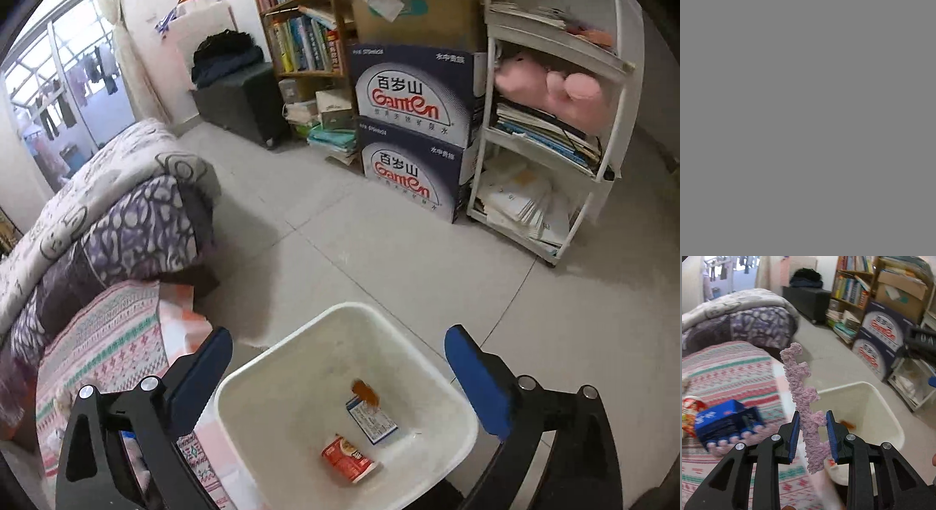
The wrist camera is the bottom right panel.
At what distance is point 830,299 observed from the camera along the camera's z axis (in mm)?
972

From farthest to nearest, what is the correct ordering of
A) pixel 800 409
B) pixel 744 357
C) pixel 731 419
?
pixel 744 357 > pixel 731 419 > pixel 800 409

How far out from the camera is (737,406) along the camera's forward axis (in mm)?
195

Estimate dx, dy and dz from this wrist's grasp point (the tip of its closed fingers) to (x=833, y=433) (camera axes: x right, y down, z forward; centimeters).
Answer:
(1.4, 0.1, -4.5)

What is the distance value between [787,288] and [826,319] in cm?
110.7

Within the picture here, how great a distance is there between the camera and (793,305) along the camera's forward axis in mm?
1532

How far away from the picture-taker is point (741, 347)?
38.7 centimetres

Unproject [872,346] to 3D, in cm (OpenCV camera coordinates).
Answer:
(43.7, -25.5, 72.6)

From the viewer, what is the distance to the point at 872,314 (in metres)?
0.64

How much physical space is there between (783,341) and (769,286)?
2111 millimetres

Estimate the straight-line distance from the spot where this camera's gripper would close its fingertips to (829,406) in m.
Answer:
0.21

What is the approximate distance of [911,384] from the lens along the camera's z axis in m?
0.58

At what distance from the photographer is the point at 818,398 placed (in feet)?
0.41

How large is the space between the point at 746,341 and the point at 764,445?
0.52 metres

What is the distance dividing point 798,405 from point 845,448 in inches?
2.63

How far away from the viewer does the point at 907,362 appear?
674 millimetres

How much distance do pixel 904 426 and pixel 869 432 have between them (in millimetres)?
414

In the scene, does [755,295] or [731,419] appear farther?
[755,295]

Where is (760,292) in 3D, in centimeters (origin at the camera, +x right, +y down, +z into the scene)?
(-43.2, -78.8, 76.6)

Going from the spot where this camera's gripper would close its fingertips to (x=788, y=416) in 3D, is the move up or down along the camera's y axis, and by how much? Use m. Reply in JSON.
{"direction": "down", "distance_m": 0.030}

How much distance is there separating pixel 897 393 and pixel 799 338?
0.89 metres

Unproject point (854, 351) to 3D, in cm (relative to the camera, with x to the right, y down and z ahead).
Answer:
(37.0, -25.7, 90.6)

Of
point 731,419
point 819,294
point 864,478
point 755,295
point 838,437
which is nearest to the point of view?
point 864,478

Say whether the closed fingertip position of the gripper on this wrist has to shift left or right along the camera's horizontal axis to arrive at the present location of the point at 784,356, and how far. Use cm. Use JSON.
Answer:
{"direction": "left", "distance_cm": 3.3}

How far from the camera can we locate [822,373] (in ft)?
2.35

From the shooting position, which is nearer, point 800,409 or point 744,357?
point 800,409

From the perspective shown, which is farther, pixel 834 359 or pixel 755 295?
pixel 834 359
